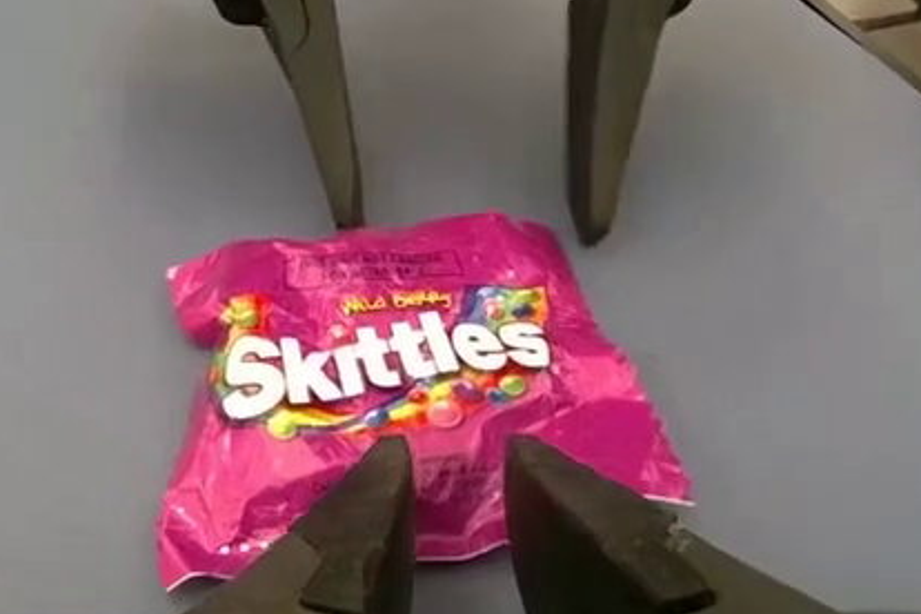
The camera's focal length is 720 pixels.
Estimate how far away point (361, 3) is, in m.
0.227
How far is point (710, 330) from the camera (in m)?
0.144
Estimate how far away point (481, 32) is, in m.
0.217
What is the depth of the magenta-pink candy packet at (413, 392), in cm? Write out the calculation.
Actual size ≈ 7.6 cm
Endpoints: (192, 419), (632, 367)
Size in pixels = √((632 - 192)² + (419 - 367)²) = 443 px
Depth = focal length × actual size / size in pixels = 720 × 7.6 / 443 = 12.4 cm
